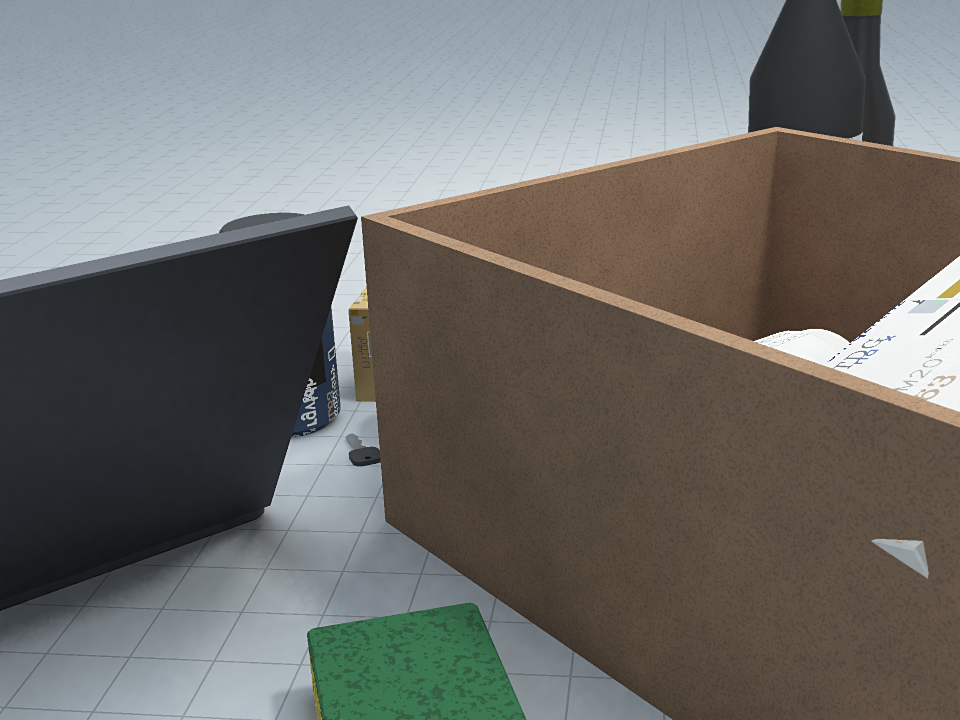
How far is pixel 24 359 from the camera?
48.8cm

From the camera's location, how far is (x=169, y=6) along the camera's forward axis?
3633mm

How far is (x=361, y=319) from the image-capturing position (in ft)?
2.692

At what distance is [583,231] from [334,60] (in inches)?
71.41

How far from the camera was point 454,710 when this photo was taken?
0.475m

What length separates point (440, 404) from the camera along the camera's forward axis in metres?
0.606

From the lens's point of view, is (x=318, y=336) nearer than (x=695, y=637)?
No

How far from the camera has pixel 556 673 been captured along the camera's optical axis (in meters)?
0.549

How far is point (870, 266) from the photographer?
29.14 inches

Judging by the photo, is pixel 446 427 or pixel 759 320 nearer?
pixel 446 427

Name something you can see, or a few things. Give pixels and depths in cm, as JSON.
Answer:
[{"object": "key", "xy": [362, 452], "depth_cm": 76.1}]

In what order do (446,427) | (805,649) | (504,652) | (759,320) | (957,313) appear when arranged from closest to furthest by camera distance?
(805,649) < (957,313) < (504,652) < (446,427) < (759,320)

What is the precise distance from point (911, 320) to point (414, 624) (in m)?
0.249

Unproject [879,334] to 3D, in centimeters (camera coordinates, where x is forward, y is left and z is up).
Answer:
(54.8, -17.3, 1.1)

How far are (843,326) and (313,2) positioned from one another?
3.030 m

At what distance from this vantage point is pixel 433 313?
23.24 inches

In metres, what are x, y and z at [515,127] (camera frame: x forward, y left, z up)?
(1.709, -0.048, 0.314)

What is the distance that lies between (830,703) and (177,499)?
1.113ft
